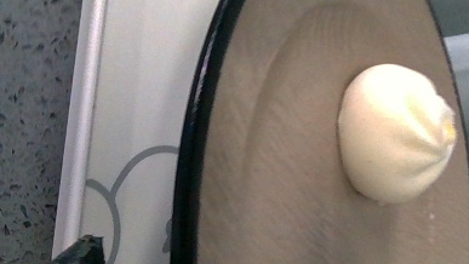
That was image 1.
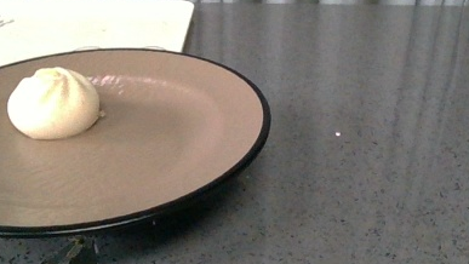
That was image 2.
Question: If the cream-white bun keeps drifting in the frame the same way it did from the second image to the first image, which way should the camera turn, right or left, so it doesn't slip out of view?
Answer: right

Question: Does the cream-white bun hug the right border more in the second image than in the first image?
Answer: no

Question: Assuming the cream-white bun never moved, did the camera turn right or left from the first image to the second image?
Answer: right

